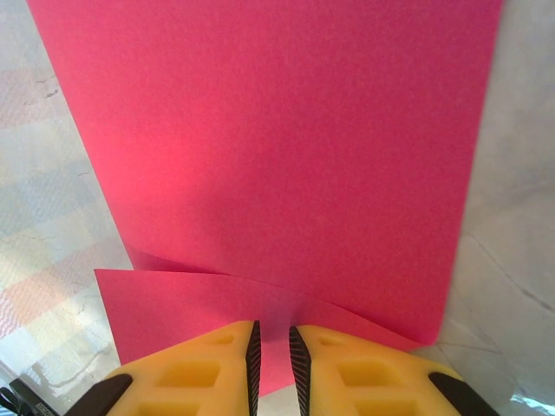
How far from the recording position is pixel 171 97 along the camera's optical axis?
0.078m

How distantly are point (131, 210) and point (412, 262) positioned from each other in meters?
0.082

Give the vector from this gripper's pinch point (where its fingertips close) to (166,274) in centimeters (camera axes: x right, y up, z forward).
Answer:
(-3.4, 1.5, 1.3)

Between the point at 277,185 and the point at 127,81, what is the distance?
0.046 m

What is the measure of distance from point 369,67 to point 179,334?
0.097 metres

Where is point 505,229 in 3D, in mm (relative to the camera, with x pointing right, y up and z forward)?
(36, -3, 53)

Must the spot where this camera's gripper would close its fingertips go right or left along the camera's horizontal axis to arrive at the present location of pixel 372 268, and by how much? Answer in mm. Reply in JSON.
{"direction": "right", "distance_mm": 19}

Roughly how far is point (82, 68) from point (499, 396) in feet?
0.400

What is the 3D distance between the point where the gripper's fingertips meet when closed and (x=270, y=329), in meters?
0.003

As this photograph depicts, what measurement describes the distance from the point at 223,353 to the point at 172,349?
0.037 ft

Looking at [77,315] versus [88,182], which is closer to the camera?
[88,182]

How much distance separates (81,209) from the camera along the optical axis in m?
0.133

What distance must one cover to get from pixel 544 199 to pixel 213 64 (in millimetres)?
62

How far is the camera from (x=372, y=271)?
0.230ft

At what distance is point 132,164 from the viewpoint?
9.6cm

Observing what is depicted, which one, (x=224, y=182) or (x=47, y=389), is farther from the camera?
(x=47, y=389)

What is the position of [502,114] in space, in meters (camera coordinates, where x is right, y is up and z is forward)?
(0.032, 0.013, 0.047)

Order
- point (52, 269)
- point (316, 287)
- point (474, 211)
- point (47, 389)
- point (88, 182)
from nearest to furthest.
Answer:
point (474, 211) → point (316, 287) → point (88, 182) → point (52, 269) → point (47, 389)

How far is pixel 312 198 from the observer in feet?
0.231

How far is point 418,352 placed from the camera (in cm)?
7.2

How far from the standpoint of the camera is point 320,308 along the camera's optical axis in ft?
0.266

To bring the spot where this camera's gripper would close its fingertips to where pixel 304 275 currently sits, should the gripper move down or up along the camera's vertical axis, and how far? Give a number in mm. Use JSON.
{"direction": "up", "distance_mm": 20}

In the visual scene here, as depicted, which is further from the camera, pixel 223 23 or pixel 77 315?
pixel 77 315

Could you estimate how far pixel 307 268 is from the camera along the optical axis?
0.079 meters

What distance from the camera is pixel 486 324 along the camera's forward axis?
6.1 cm

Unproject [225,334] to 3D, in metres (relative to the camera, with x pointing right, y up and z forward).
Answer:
(-0.011, -0.030, 0.080)

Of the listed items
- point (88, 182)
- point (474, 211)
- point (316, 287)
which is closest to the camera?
point (474, 211)
